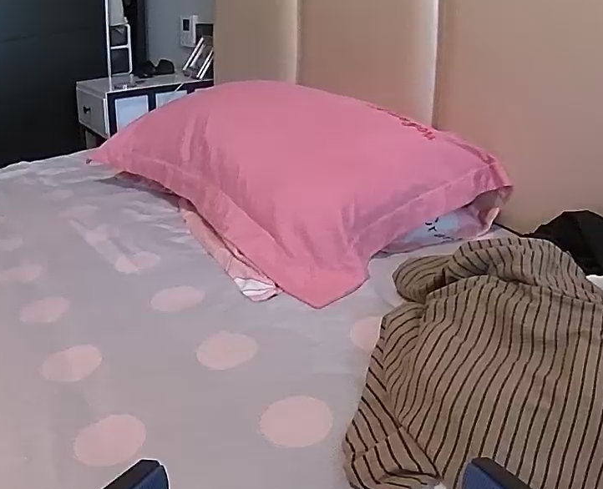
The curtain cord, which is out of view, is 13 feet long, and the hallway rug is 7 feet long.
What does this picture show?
A bed with a spotted sheet, a pillow and a crumpled striped garment on it, in front of a padded headboard with a bedside table behind.
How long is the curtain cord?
The curtain cord is 13 feet long.
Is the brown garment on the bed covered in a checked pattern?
No, the brown garment has dark stripes.
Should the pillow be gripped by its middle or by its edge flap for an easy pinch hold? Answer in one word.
Edge
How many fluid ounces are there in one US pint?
16 fluid ounces
Which of the point at [295, 92] or the point at [158, 324] is the shorter distance from the camera?
point at [158, 324]
How far is the point at [214, 143] from me, looking through this camera in cm? Leave out the unit.
94.2
What is the distance between the camera and the pink pillow near [316, 183] in cm? Leave out the unit.
81.9
